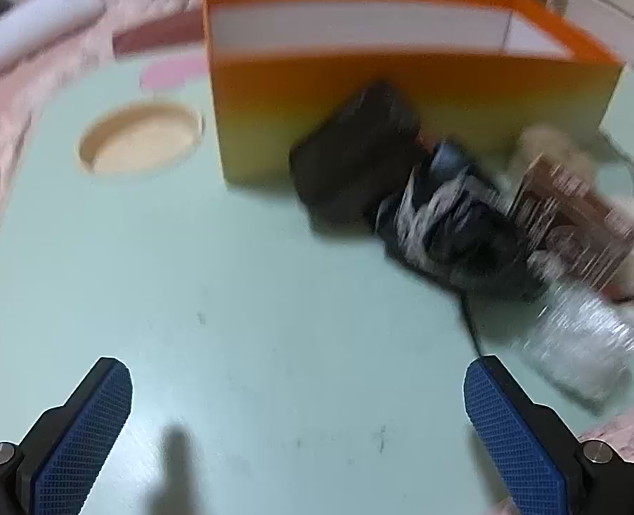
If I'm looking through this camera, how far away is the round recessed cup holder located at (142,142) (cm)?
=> 24.7 centimeters
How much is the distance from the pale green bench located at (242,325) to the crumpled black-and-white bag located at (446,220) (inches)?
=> 3.3 inches
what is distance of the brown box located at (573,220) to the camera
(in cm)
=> 15.4 centimeters
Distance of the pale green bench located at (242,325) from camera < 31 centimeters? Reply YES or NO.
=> YES
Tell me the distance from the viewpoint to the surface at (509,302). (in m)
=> 0.167 meters
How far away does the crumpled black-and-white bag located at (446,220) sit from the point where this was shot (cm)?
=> 15.1 centimeters
